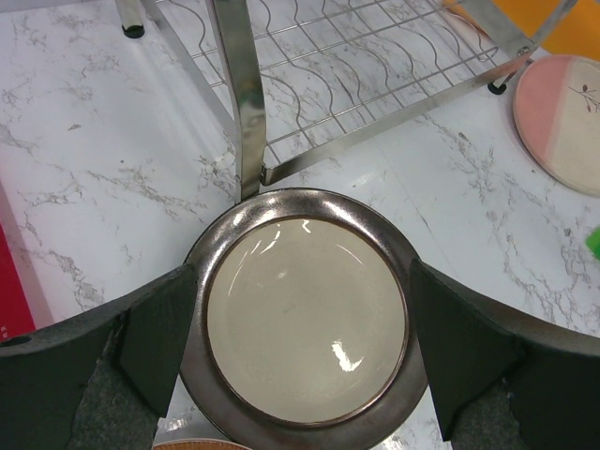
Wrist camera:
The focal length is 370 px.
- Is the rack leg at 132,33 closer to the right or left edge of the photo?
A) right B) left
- B
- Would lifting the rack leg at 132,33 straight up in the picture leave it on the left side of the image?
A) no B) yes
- B
